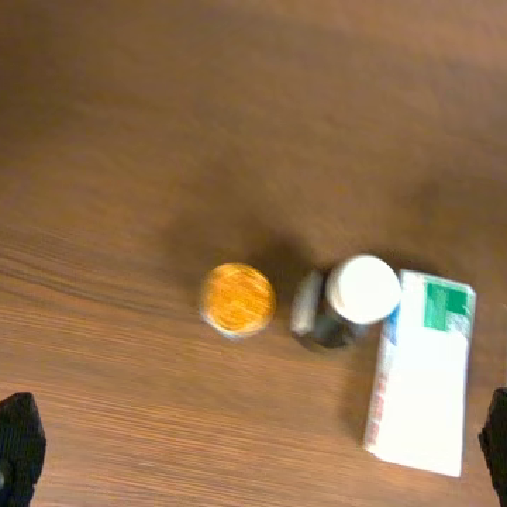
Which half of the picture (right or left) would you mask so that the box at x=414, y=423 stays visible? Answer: left
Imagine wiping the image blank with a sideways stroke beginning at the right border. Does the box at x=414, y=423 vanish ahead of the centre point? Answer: yes
